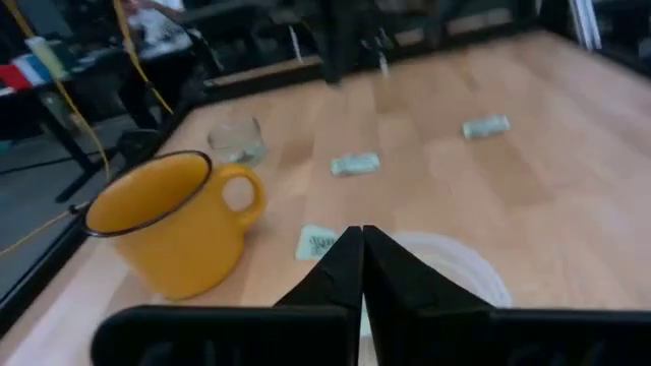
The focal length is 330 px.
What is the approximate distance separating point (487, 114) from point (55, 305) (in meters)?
0.540

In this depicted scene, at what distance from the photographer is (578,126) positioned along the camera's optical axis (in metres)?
0.362

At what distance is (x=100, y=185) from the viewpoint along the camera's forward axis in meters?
2.608

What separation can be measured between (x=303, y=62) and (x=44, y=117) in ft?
9.453

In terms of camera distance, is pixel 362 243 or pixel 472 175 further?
pixel 472 175

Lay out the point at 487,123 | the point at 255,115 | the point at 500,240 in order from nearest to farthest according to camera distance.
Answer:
1. the point at 500,240
2. the point at 487,123
3. the point at 255,115

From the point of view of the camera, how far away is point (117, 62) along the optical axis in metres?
2.022

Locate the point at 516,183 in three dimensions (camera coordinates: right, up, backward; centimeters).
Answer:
(18.2, 0.4, -31.7)

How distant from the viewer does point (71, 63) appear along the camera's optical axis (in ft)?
6.469

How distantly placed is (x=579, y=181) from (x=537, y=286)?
0.426 feet

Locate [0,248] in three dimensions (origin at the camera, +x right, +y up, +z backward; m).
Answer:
(-2.200, -0.412, -2.191)

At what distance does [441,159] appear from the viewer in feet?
1.226

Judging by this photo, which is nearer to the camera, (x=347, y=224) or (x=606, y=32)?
(x=347, y=224)

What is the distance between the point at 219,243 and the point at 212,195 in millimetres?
45

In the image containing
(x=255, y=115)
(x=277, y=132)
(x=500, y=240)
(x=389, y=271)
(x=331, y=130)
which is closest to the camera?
(x=389, y=271)

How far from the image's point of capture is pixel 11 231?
2.354m

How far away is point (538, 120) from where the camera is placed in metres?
0.390

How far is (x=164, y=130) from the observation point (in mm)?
618

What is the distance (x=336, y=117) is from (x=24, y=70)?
2.376m

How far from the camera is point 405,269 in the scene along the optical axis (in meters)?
0.074

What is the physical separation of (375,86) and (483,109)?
20.5cm

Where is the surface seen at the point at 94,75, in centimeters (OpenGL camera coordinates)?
(-144.9, 69.0, -201.4)
